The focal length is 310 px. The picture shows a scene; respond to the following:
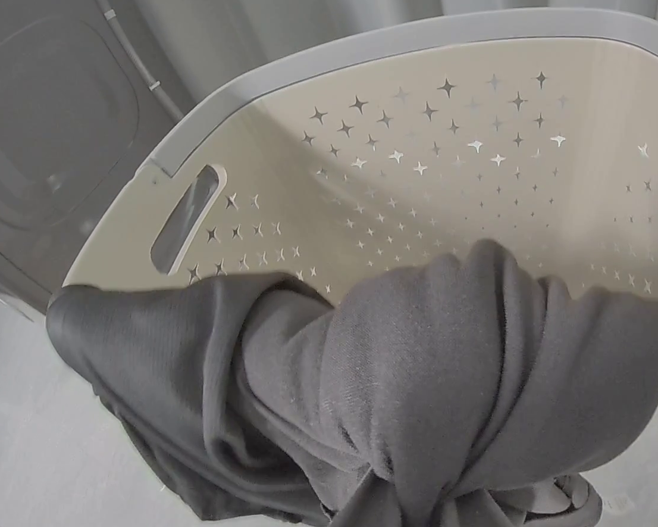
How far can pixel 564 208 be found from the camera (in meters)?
0.269

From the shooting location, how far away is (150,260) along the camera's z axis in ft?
0.718

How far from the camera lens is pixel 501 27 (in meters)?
0.182

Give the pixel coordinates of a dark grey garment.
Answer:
(413, 382)

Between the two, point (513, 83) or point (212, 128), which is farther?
point (212, 128)

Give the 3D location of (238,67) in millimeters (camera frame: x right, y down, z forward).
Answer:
(-204, -400, 596)

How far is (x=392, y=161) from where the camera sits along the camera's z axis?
30.5 centimetres

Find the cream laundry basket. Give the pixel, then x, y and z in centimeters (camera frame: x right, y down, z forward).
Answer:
(580, 119), at (20.9, -13.3, 19.8)

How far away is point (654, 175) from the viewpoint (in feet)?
0.477

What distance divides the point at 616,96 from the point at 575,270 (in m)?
0.215

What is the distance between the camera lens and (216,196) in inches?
11.10

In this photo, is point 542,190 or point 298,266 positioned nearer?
point 542,190

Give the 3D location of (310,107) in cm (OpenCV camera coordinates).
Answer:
(-2.2, -14.7, 28.3)

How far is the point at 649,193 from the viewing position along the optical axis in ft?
0.508

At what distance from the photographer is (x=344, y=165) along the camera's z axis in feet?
1.066

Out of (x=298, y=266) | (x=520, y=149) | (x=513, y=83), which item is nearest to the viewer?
(x=513, y=83)

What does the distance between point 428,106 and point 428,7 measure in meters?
0.351

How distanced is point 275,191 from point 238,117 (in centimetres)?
8.3

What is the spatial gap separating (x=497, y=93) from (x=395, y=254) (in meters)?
0.240
